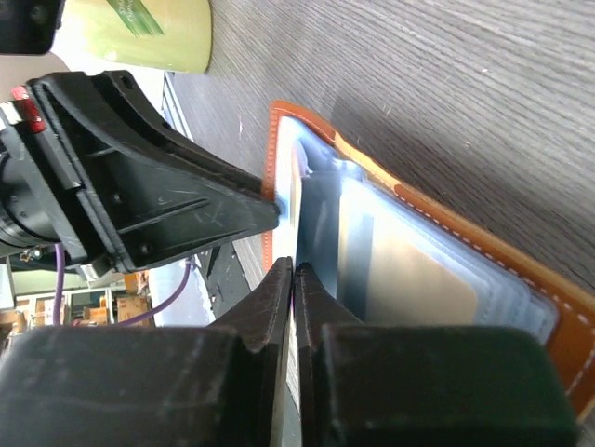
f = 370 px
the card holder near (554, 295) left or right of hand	right
